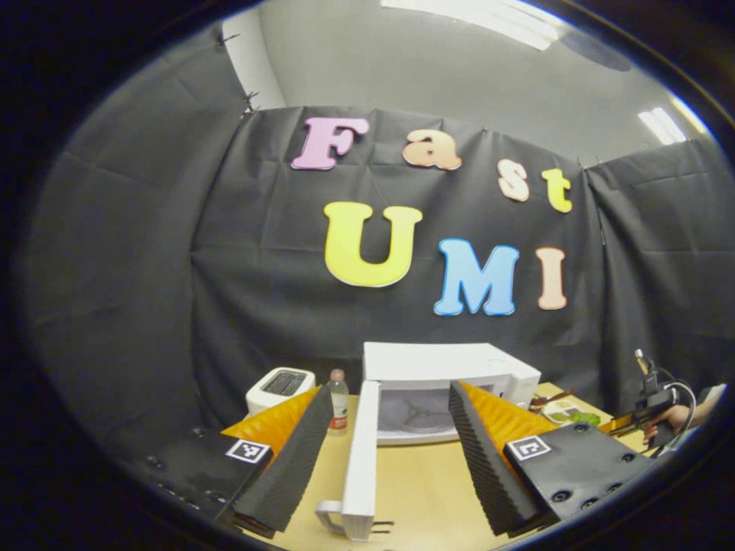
In this image, the depth of point (230, 343) is roughly 772 millimeters.
In this image, the depth of point (360, 317) is roughly 836 millimeters.
In this image, the depth of point (310, 184) is roughly 866 millimeters.
In this image, the depth of point (545, 378) is roughly 776 millimeters.
In this image, the depth of point (279, 357) is roughly 795 millimeters.
In this image, the depth of point (260, 350) is roughly 792 millimeters.
Straight-line distance, point (310, 184) to point (260, 350): 720 millimeters.
The camera's distance to point (365, 295) comes out to 844 millimeters.
